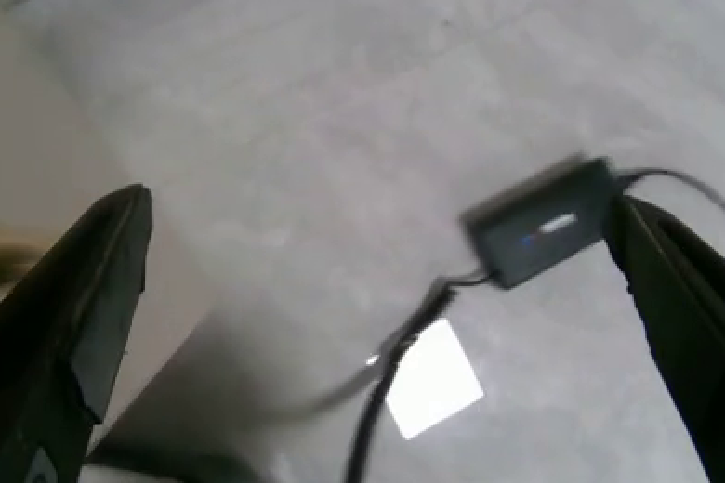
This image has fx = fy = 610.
So how long's the small dark box, in cm? Approx. 22.7 centimeters
For the small dark box, is its width over 20 centimeters? True or false? False
